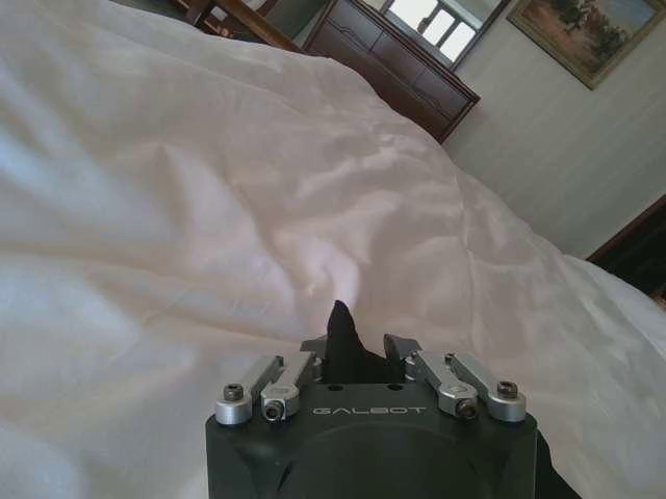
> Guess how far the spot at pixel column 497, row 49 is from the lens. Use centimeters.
Around 289.6 cm
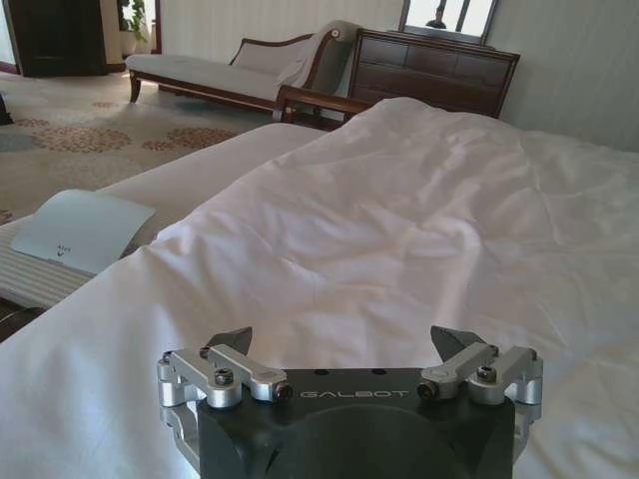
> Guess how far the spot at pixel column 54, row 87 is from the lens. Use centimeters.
Around 345.0 cm
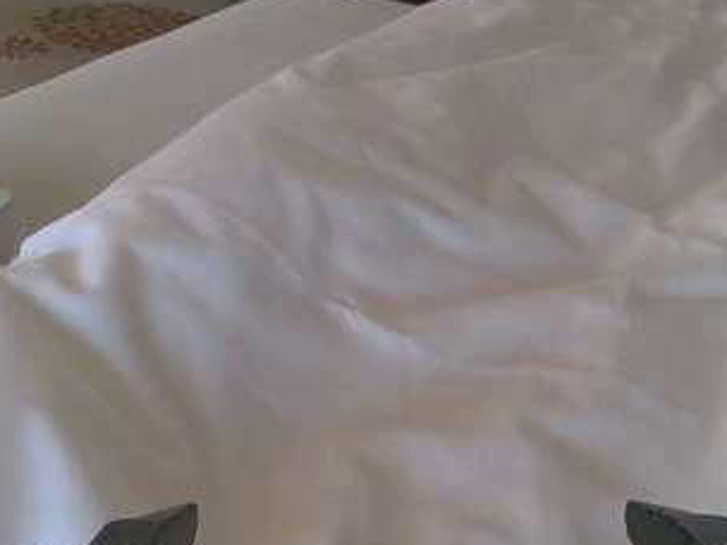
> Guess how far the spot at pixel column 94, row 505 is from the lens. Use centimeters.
Around 26.0 cm
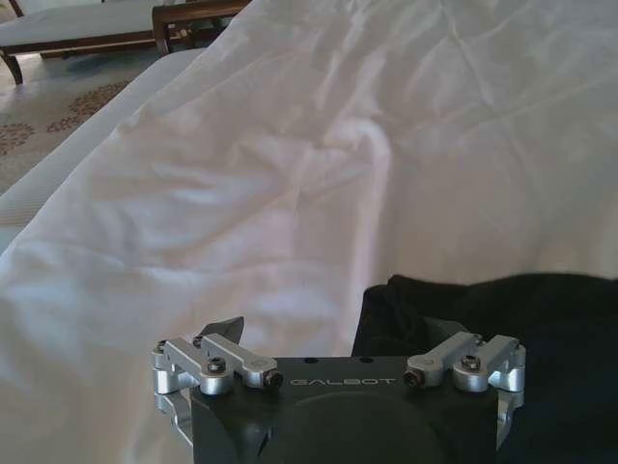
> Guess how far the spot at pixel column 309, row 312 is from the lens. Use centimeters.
Around 26.0 cm
